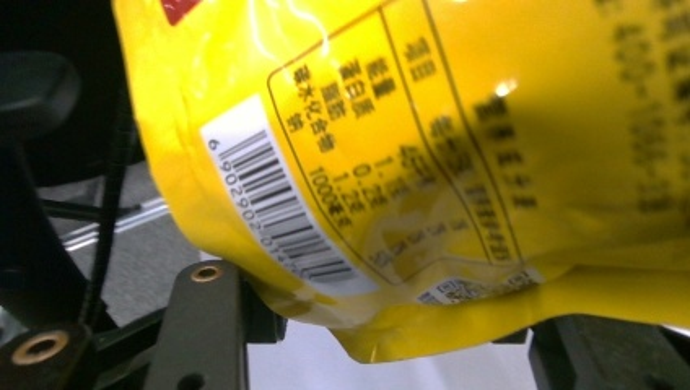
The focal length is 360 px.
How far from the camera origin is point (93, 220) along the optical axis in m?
1.14

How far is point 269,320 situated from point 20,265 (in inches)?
9.32

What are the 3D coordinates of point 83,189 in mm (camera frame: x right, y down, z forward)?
(-939, -19, 1265)

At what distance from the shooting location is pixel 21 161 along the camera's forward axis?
19.0cm

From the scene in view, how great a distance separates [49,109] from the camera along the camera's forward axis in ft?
0.56

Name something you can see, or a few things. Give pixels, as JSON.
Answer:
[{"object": "pouch", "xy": [423, 163]}]

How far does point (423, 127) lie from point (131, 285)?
1161 mm

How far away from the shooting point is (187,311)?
6.2cm

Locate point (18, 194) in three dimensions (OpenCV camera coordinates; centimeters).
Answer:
(-18.3, 0.0, 19.8)

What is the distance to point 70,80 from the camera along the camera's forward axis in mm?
187

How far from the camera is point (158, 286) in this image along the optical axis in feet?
3.23

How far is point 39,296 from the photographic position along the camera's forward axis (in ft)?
0.78

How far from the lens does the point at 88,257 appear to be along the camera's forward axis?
107.6 cm
